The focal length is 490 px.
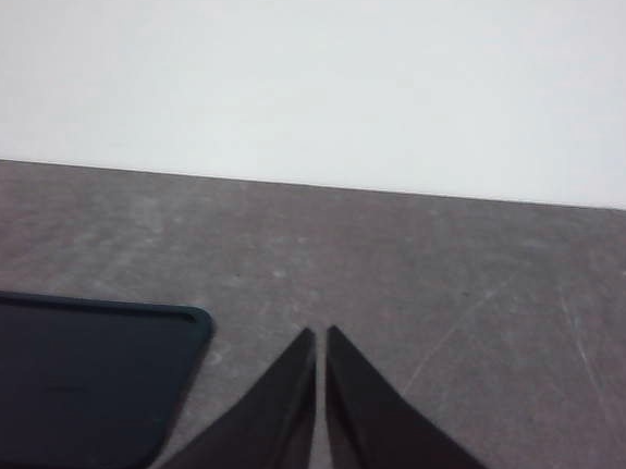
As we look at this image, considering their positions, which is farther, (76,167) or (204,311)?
(76,167)

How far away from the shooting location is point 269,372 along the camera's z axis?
98mm

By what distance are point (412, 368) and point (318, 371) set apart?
7.2 centimetres

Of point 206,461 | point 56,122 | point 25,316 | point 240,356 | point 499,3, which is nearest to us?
point 206,461

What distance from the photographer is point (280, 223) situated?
600mm

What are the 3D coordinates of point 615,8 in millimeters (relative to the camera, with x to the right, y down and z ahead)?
(375, -281, 600)

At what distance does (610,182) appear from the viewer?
69.3 cm

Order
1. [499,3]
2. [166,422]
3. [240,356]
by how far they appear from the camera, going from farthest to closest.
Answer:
1. [499,3]
2. [240,356]
3. [166,422]

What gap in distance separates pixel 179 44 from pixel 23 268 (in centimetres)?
35.4

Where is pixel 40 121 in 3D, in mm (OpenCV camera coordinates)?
(-392, -164, 712)

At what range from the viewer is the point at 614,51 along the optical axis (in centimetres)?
62.1

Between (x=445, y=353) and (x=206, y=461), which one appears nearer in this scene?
(x=206, y=461)

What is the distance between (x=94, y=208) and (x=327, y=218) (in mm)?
286

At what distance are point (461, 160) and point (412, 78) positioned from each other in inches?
5.35

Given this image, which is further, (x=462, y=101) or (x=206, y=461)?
(x=462, y=101)

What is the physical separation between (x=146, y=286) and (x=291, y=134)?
1.083 feet

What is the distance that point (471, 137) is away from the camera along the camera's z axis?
26.78 inches

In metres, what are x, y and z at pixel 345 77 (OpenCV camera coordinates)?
(0.044, -0.212, 0.658)

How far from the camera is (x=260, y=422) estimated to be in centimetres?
8.0

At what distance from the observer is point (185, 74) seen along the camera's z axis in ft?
2.200

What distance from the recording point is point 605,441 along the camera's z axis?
321 mm

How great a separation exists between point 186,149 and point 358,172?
0.829 ft

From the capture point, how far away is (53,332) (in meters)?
0.383
